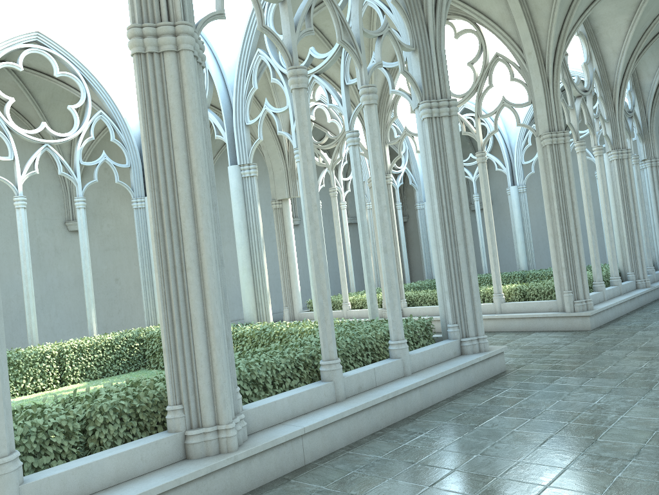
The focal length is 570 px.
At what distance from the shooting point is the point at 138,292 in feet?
60.2

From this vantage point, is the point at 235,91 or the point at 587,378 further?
the point at 235,91

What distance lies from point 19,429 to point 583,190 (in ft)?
40.8

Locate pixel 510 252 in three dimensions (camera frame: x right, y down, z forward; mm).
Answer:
(8232, 220, 26025)

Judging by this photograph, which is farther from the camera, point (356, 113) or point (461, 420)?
point (356, 113)

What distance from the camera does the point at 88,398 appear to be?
521cm

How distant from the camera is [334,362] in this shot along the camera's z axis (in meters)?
6.19

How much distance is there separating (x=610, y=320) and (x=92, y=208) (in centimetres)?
1457

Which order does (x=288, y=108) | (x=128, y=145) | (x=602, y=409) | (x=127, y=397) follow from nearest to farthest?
(x=127, y=397), (x=602, y=409), (x=288, y=108), (x=128, y=145)

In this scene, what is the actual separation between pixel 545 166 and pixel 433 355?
6233mm

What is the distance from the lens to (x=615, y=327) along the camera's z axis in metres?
11.4

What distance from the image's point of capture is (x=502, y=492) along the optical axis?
425 cm

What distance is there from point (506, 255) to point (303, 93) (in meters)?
21.6

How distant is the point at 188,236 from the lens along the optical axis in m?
4.88

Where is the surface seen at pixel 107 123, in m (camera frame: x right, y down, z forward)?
(-5.33, -2.98, 13.73)

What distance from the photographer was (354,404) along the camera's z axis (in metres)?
5.97

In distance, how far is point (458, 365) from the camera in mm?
7456

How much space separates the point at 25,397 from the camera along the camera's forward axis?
10.6m

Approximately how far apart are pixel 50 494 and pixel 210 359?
1500 millimetres

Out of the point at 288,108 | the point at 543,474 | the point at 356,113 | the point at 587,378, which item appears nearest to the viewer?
the point at 543,474

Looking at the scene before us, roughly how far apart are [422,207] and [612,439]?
1861 cm

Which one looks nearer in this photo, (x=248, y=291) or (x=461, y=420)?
(x=461, y=420)

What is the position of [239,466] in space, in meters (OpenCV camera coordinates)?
(-0.76, 1.83, 4.79)
